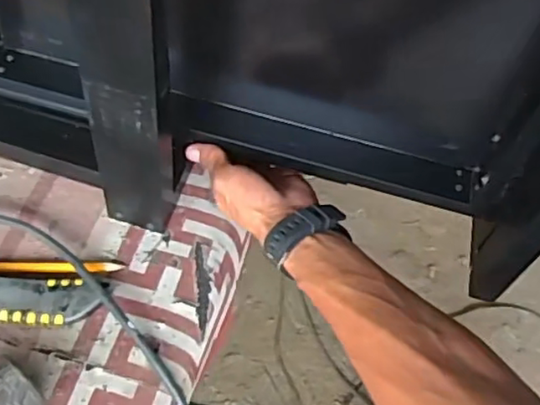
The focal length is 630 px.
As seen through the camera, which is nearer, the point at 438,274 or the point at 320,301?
the point at 320,301

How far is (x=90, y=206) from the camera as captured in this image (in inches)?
21.08

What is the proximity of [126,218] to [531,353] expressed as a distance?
42.19 inches

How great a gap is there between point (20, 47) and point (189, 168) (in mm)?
185

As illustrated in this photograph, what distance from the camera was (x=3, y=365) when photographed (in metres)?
0.409

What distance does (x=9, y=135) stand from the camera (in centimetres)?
53.5

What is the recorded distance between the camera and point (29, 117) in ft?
1.789

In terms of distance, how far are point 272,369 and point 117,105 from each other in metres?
0.924

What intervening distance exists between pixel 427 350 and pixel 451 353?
0.014 m

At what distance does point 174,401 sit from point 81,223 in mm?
169

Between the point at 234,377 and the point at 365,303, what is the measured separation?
877mm

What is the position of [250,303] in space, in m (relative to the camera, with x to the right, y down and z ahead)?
(-0.040, 0.204, 1.279)

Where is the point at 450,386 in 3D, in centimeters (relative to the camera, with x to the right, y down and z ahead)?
(9.1, 9.3, 32.4)

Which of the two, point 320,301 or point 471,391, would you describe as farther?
point 320,301

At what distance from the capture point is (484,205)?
0.508 m

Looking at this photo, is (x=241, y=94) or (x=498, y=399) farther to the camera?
(x=241, y=94)

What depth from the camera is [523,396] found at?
324 millimetres

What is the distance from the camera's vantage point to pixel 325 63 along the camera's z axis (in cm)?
57.7

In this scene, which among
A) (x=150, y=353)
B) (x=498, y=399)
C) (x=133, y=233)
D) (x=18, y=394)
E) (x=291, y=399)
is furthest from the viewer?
(x=291, y=399)

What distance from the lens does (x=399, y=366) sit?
342 mm

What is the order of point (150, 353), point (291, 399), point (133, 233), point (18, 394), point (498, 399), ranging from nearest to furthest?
point (498, 399) → point (18, 394) → point (150, 353) → point (133, 233) → point (291, 399)

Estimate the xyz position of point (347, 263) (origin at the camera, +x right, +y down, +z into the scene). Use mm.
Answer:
(51, 40, 423)

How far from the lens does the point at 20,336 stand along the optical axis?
46.6 centimetres
